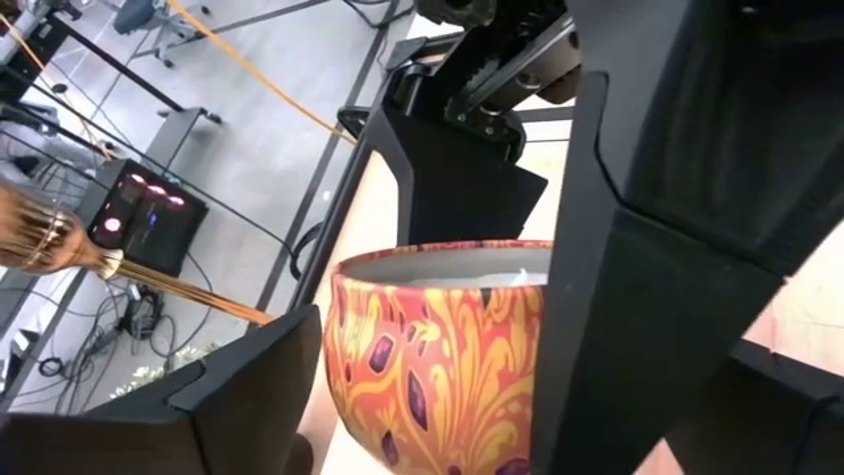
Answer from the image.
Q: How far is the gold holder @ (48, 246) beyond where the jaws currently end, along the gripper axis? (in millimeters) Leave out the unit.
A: 34
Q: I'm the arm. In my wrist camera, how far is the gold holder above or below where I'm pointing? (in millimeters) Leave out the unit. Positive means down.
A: -6
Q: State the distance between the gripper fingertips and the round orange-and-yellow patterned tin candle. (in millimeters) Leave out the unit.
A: 53
